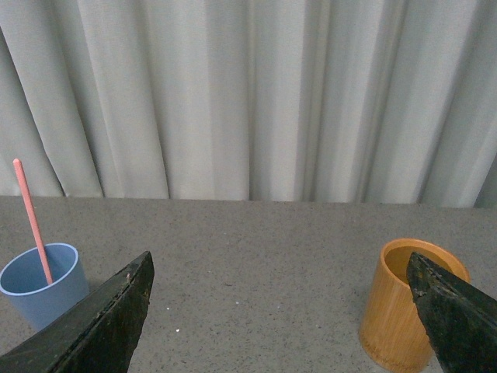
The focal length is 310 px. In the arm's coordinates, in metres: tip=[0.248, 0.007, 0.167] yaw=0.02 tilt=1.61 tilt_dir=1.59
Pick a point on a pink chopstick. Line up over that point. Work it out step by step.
Pink chopstick: pixel (29, 205)
Where the gripper would land: below the picture
Offset right in the picture ≈ -0.243 m
Offset up in the picture ≈ 0.202 m
Picture right, in the arm's axes = (cos(yaw), sin(yaw)) = (cos(0.02), sin(0.02)) = (1.000, 0.020)
Picture up, in the arm's axes = (-sin(yaw), cos(yaw)) = (-0.020, 1.000)
Move = offset right · picture right + offset up · picture up = -0.243 · (1.000, 0.020) + 0.202 · (-0.020, 1.000) = (-0.247, 0.197) m
Goal = tip + move = (0.248, 0.007) + (-0.247, 0.197) = (0.001, 0.204) m
Distance to move = √((-0.247)² + 0.197²) = 0.316 m
Lined up before the move (within 0.02 m)? 0.316 ≥ 0.02, so no
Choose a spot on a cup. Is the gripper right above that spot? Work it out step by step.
Cup: pixel (40, 302)
Where the gripper would land: below the picture
Offset right in the picture ≈ -0.230 m
Offset up in the picture ≈ 0.150 m
Picture right, in the arm's axes = (cos(yaw), sin(yaw)) = (cos(0.02), sin(0.02)) = (1.000, 0.020)
Picture up, in the arm's axes = (-sin(yaw), cos(yaw)) = (-0.020, 1.000)
Move = offset right · picture right + offset up · picture up = -0.230 · (1.000, 0.020) + 0.150 · (-0.020, 1.000) = (-0.233, 0.145) m
Goal = tip + move = (0.248, 0.007) + (-0.233, 0.145) = (0.015, 0.152) m
Distance to move = √((-0.233)² + 0.145²) = 0.274 m
Lined up (within 0.02 m)? 0.274 ≥ 0.02, so no
